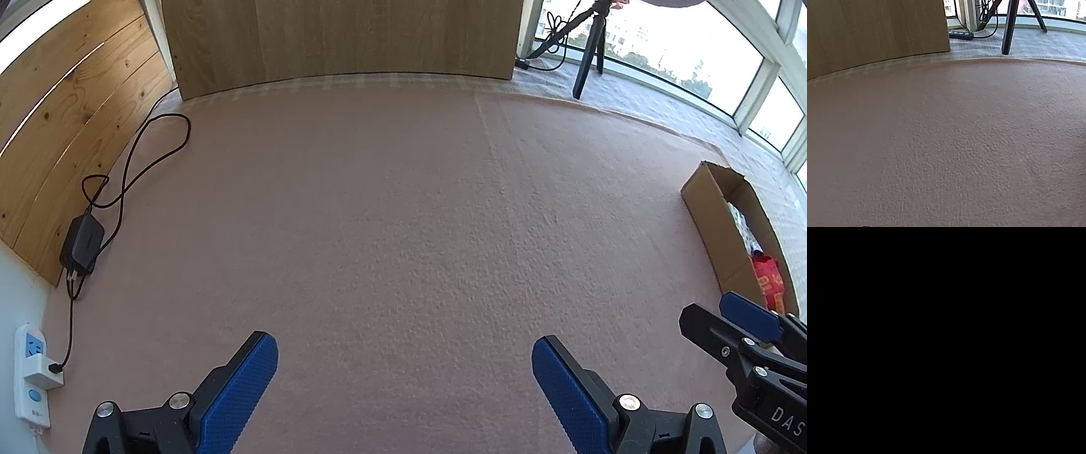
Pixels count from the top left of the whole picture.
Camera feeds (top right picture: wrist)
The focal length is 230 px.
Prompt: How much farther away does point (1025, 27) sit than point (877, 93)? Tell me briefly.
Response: Something like 15.7 cm.

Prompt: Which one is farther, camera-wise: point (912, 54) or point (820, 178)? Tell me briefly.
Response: That would be point (912, 54).

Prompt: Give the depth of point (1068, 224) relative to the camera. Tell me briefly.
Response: Roughly 18.7 cm from the viewpoint.

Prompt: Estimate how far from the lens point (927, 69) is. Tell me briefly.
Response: 42.7 cm or so.

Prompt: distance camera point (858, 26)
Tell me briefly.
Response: I'd say 44.5 cm.

